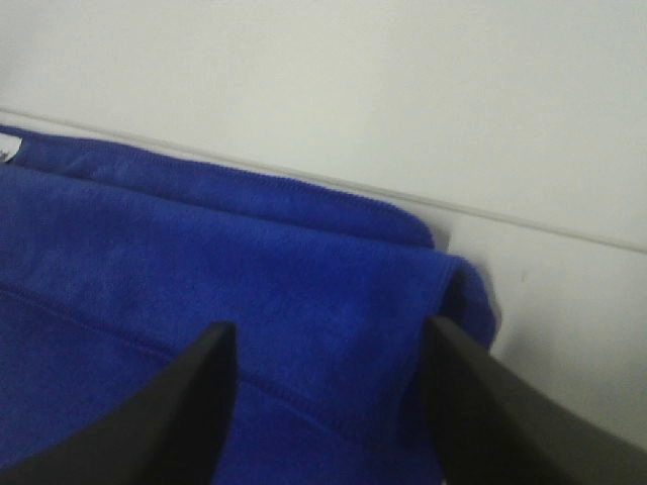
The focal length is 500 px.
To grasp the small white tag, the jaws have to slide left.
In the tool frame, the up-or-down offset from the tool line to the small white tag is 0.9 cm up.
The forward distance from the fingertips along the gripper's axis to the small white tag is 20.2 cm.
